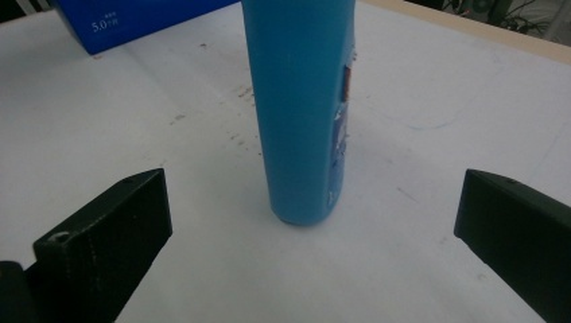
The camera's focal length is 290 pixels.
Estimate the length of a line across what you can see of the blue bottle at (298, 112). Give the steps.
Real span ≈ 4.2 cm
Edge pixels: (257, 112), (346, 112)
Span in the image = 346 - 257 = 89 px
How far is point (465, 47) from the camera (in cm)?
34.0
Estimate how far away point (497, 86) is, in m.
0.289
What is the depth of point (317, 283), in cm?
17.4
